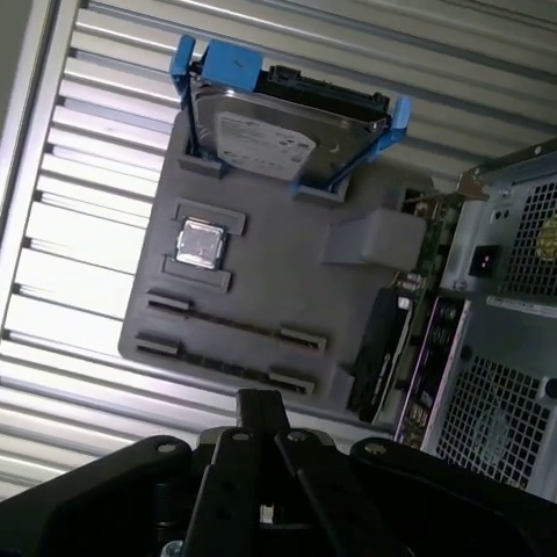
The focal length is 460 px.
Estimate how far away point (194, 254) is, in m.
0.357
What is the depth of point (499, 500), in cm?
8.8
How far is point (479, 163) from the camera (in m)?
0.374
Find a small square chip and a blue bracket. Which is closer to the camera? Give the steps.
Small square chip: pixel (200, 244), depth ≈ 35.6 cm
Blue bracket: pixel (395, 127), depth ≈ 21.2 cm
Compare the depths: 21.2 < 35.6
Answer: blue bracket
